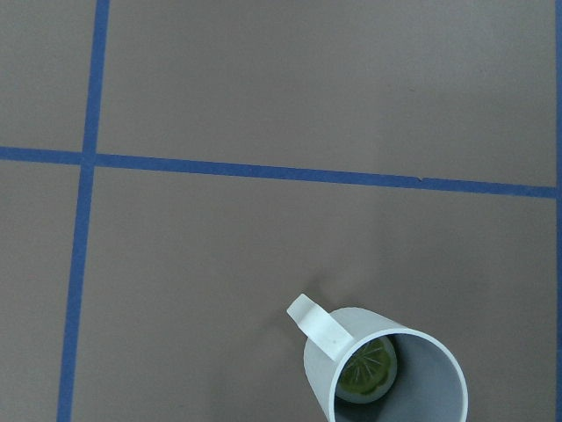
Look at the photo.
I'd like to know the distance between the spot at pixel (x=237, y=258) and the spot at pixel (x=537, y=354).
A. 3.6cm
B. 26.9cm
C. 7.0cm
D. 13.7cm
B
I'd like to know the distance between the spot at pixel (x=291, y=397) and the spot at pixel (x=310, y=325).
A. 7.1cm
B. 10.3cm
B
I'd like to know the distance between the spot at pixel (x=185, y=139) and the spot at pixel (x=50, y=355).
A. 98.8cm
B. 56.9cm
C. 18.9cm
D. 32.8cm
C
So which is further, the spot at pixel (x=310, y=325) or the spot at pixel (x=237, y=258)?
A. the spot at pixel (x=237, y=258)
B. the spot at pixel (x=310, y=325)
A
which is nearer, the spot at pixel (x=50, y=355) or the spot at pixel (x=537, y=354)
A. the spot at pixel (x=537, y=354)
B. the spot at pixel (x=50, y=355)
B
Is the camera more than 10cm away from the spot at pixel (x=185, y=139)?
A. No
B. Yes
B
